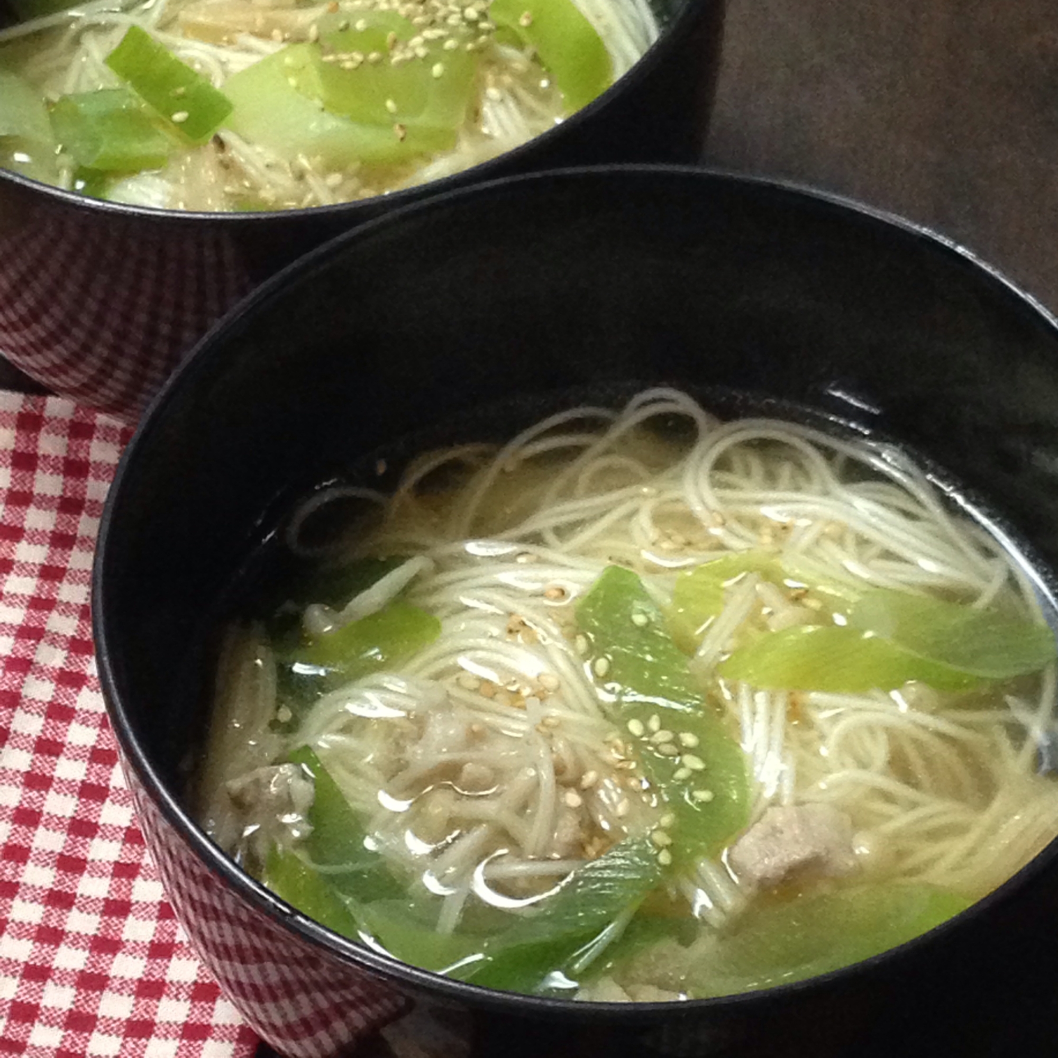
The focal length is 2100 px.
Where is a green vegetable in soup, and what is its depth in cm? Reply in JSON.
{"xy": [665, 716], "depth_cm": 27.6}
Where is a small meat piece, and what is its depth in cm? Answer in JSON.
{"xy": [794, 844], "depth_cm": 25.7}
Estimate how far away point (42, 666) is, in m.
0.316
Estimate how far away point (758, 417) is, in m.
0.323
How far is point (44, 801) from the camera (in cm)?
30.0
